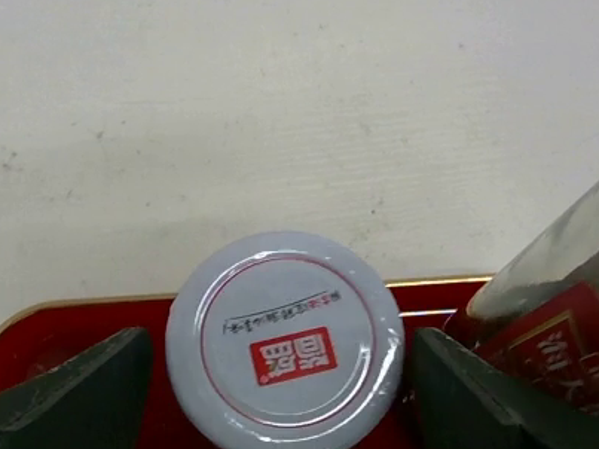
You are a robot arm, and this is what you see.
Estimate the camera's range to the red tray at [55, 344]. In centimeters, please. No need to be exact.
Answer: Approximately 23cm.
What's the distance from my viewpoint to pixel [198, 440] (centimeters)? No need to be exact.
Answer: About 22cm from the camera.
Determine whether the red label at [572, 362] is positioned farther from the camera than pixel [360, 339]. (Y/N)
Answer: N
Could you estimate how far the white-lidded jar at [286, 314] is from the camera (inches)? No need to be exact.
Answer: The white-lidded jar at [286, 314] sits about 6in away.
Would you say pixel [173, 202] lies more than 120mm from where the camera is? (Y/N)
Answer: Y
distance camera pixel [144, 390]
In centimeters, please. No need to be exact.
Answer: Estimated at 15cm.
